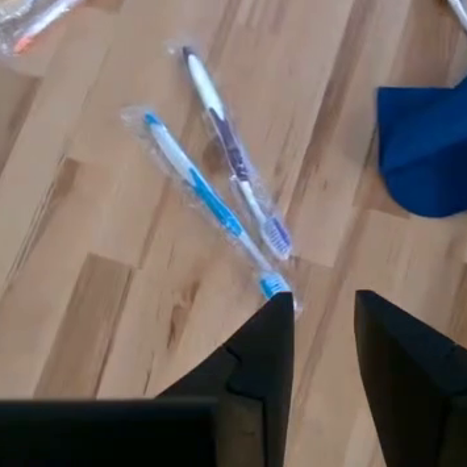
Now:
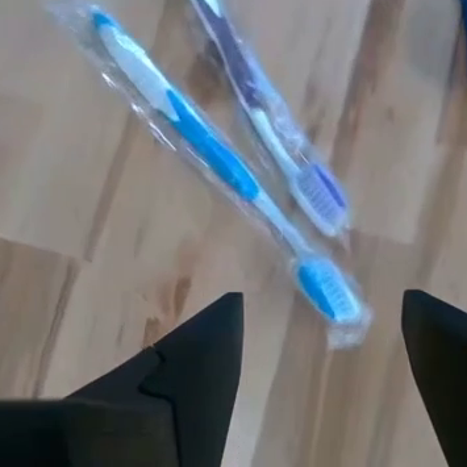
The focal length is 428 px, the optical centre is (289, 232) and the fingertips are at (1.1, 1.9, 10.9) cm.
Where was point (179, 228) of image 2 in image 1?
[194, 251]
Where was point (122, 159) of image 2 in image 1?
[162, 209]
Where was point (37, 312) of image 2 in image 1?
[111, 297]
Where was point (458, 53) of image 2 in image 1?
[372, 147]
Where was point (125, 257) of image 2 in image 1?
[162, 267]
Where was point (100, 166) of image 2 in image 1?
[148, 213]
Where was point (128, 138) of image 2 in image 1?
[165, 196]
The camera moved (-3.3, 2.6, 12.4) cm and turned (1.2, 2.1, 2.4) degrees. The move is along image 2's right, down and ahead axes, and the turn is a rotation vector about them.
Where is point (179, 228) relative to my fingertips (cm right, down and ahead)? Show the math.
Match in image 1: (194, 251)
Lens distortion: small
With the camera's turn undone = (194, 251) rotated by (-1.2, -2.1, -2.4) degrees = (178, 265)
Disparity in y = 265 − 228 = 37 px
Pixels from centre = 265 − 232 = 33 px
Depth = (focal length × move down − pixels from centre × move ahead) ÷ disparity = (428 × 2.6 − 33 × 12.4) ÷ 37 = (1112.8 − 409.2) ÷ 37 = 703.6 ÷ 37 = 19.0 cm
Right of the camera = (x − centre x) × depth ÷ focal length = (179 − 289) × 19.0 ÷ 428 = -4.9 cm
Down from the camera = (y − centre y) × depth ÷ focal length = (228 − 232) × 19.0 ÷ 428 = -0.2 cm
Offset = (right, down, depth) − fingertips = (-4.9, -0.2, 19.0) − (1.1, 1.9, 10.9) = (-6.0, -2.1, 8.1) cm
Would closing now pinch that exact spot? no
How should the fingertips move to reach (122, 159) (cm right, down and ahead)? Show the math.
Match in image 1: (162, 209)
Lens distortion: small
With the camera's turn undone = (162, 209) rotated by (-1.2, -2.1, -2.4) degrees = (144, 223)
Disparity in y = 223 − 159 = 64 px
Pixels from centre = 223 − 232 = -9 px
Depth = (focal length × move down − pixels from centre × move ahead) ÷ disparity = (428 × 2.6 − (-9) × 12.4) ÷ 64 = (1112.8 − (-111.6)) ÷ 64 = 1224.4 ÷ 64 = 19.1 cm
Right of the camera = (x − centre x) × depth ÷ focal length = (122 − 289) × 19.1 ÷ 428 = -7.5 cm
Down from the camera = (y − centre y) × depth ÷ focal length = (159 − 232) × 19.1 ÷ 428 = -3.3 cm
Offset = (right, down, depth) − fingertips = (-7.5, -3.3, 19.1) − (1.1, 1.9, 10.9) = (-8.6, -5.2, 8.2) cm
Would closing now pinch that exact spot? no
